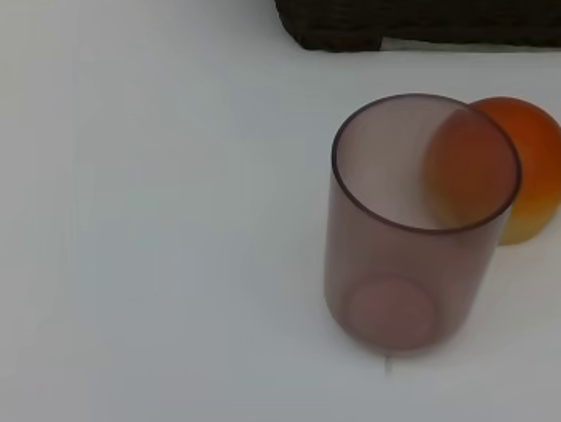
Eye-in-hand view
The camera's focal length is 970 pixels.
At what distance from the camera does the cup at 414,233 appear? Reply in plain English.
I'd say 35cm.

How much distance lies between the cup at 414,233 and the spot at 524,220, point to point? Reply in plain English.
Estimated: 12cm.

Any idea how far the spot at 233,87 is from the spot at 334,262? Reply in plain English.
Looks like 16cm.

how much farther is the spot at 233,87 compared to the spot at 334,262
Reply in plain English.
My estimate is 12cm.

